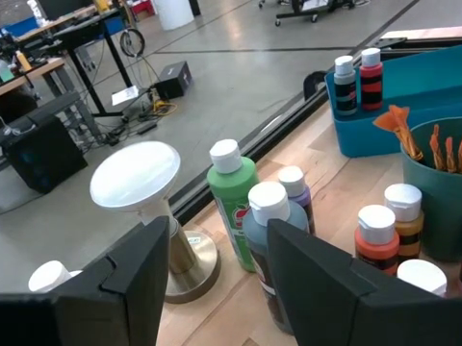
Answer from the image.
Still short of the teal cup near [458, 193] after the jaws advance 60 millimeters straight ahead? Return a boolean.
True
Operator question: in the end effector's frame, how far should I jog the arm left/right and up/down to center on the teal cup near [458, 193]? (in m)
0.202 to the right, 0.041 down
